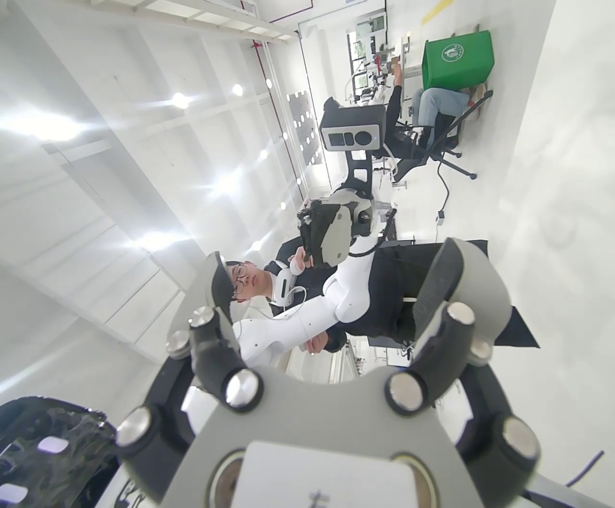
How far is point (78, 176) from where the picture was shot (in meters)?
2.61

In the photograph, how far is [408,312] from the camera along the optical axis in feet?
2.31

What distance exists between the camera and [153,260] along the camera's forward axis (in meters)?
3.26

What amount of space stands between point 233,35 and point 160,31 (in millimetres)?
1639

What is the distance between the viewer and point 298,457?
47 mm

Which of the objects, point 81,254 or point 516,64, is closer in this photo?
point 516,64

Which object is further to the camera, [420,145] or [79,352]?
[79,352]

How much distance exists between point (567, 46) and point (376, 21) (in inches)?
254.01

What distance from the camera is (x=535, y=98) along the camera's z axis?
0.979ft

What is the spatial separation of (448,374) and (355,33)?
22.474 feet

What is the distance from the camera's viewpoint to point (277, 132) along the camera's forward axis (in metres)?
5.68

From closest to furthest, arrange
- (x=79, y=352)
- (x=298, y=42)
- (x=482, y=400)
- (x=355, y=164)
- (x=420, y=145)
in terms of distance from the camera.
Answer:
(x=482, y=400) < (x=355, y=164) < (x=420, y=145) < (x=79, y=352) < (x=298, y=42)

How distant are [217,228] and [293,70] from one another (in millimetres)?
4533

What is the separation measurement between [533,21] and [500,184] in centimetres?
93.1

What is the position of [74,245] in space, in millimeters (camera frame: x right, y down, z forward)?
(-2954, 89, 2506)

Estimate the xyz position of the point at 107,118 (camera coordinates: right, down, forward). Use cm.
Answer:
(-292.0, -159.6, 286.0)

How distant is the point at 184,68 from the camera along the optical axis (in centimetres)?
370.2

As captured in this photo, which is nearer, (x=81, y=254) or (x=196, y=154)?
(x=81, y=254)

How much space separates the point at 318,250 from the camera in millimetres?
195

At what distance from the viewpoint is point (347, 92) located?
545.8 cm

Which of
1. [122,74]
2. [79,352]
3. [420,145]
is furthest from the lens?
[122,74]

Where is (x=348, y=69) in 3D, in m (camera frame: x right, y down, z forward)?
(0.558, -4.148, 5.290)

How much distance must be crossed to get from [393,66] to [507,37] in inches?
39.79
